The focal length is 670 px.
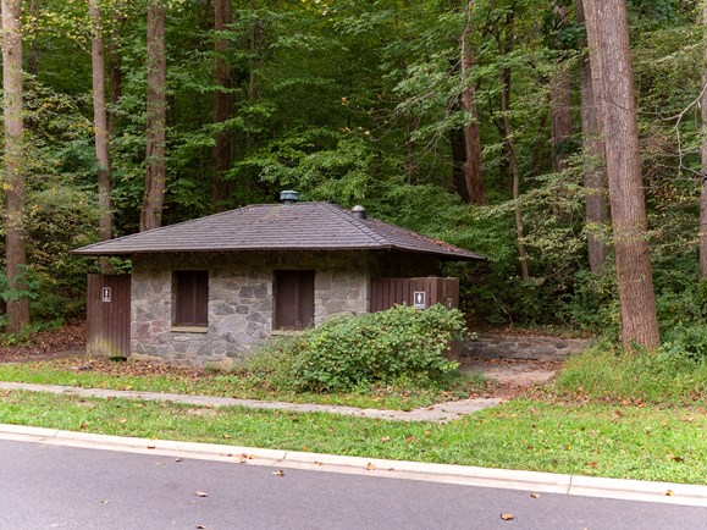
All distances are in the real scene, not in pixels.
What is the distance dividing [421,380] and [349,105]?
1430 cm

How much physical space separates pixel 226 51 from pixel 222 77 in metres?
0.97

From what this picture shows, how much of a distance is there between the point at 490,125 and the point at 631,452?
2177 cm

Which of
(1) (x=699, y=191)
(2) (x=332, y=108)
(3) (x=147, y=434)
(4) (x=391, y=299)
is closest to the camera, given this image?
(3) (x=147, y=434)

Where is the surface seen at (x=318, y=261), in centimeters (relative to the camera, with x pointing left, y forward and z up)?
(76, 1434, 7)

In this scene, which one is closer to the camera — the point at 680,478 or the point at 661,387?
the point at 680,478

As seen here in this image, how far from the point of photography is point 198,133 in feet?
76.0

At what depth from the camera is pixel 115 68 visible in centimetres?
2604

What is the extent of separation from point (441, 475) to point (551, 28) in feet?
50.4

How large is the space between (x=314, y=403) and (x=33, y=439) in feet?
13.1

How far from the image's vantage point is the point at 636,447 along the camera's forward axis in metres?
7.25

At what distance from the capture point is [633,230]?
11602 mm

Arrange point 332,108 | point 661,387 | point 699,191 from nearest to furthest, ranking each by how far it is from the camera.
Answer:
point 661,387 → point 699,191 → point 332,108

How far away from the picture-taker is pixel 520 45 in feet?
70.2

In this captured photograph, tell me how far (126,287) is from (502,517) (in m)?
13.2

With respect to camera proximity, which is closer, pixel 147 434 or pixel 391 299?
pixel 147 434

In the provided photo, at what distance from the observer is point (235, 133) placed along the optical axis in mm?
25288

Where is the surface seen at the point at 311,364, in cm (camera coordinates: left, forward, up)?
(74, 1185, -177)

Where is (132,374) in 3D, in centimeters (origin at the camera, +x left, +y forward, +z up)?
(470, 1430, -233)

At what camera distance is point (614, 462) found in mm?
6734

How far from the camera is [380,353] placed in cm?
1184

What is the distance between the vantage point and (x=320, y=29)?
24922 mm

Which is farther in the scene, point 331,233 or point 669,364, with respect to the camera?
point 331,233
